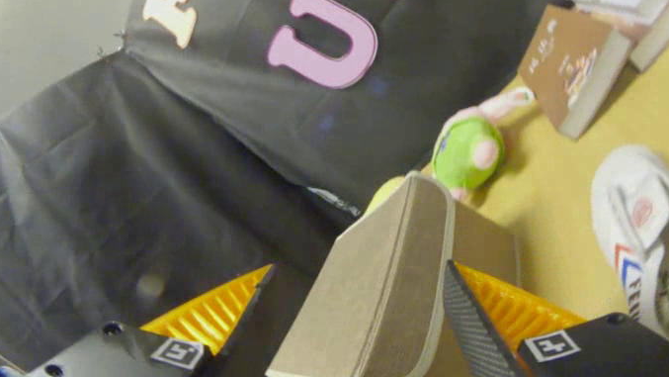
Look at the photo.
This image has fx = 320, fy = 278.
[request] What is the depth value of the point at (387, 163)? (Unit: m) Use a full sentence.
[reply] Measured from the camera, the point at (387, 163) is 1.046 meters away.
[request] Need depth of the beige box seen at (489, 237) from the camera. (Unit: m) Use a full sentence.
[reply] Measured from the camera, the beige box seen at (489, 237) is 0.322 meters away.
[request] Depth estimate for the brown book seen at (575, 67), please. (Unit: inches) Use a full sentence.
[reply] The brown book seen at (575, 67) appears at a camera distance of 12.7 inches.
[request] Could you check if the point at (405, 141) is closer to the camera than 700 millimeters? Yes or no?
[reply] no
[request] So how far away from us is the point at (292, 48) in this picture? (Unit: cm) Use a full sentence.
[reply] The distance from the camera to the point at (292, 48) is 88.7 centimeters.
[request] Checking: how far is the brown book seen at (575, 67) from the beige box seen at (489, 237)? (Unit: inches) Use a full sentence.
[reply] From the brown book seen at (575, 67) to the beige box seen at (489, 237) it is 11.6 inches.
